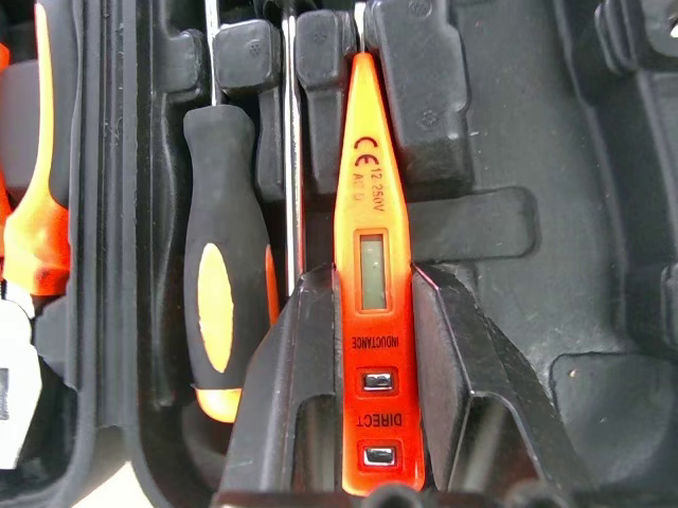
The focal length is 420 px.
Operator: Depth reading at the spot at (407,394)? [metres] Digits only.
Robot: 0.086
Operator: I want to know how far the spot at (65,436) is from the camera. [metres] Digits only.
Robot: 0.117
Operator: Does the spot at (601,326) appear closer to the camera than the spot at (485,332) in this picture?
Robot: no
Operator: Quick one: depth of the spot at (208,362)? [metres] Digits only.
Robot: 0.107
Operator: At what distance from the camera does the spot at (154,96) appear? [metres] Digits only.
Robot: 0.119
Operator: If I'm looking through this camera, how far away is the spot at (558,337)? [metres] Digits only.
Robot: 0.111
